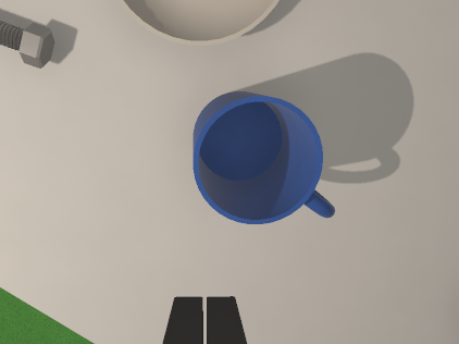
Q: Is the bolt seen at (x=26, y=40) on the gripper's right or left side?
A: left
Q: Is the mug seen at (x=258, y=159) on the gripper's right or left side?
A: right
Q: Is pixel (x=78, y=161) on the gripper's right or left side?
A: left
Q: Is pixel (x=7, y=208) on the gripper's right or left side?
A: left
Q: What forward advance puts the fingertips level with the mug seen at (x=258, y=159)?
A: 8.0 inches
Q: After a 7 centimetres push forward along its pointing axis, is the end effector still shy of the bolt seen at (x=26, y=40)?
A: yes
